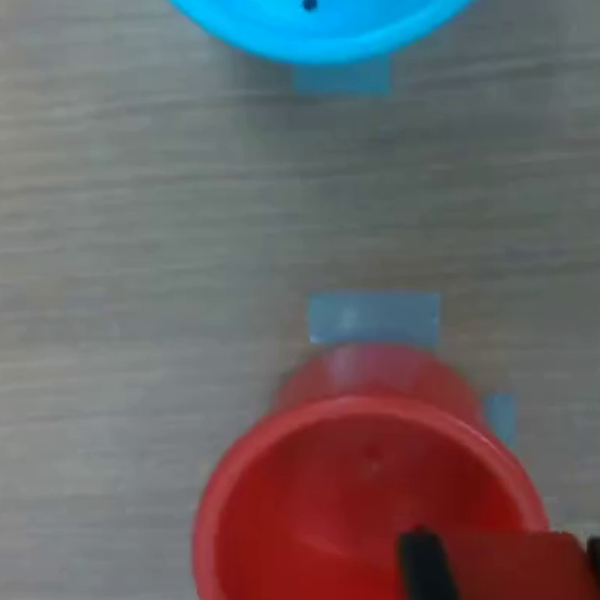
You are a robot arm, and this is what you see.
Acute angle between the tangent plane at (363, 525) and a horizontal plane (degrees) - 29°
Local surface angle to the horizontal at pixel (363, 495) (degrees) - 8°
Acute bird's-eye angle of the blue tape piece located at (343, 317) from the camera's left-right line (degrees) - 1°
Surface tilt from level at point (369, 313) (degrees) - 0°
